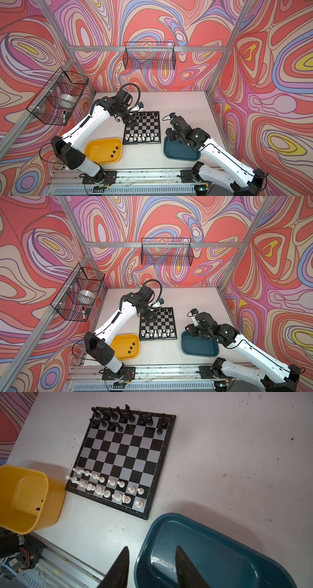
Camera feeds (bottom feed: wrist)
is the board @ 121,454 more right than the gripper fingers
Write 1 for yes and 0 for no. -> 0
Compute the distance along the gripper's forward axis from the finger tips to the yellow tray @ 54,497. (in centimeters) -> 21.8 centimeters in the pointing direction.
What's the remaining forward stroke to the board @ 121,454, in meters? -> 0.272 meters or so.
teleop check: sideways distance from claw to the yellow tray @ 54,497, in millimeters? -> I'd say 278 millimeters left.
